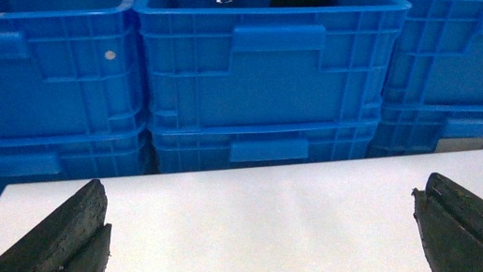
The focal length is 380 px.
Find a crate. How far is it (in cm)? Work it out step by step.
Location: (254, 64)
Edges: (145, 42), (397, 33)
Size in the image = √((397 − 145)² + (42 − 33)²) = 252 px
True size ≈ 29.2 cm
Depth = focal length × true size / size in the image = 380 × 29.2 / 252 = 44.0 cm
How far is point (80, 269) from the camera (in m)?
0.089
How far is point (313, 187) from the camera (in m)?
0.470
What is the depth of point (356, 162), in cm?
51.1
